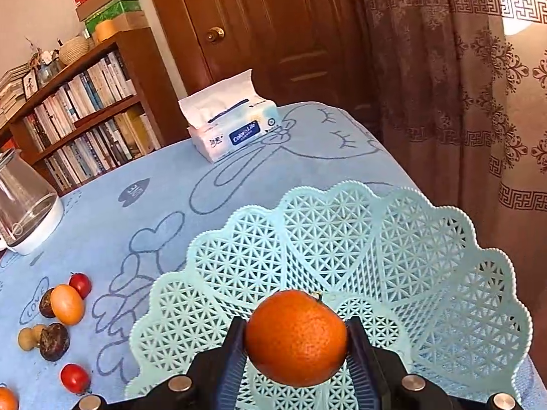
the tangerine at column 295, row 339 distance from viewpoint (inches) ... 4.1
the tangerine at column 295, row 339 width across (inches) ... 1.5
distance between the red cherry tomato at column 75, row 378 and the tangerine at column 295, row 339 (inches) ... 8.6
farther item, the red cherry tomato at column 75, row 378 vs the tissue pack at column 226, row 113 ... tissue pack
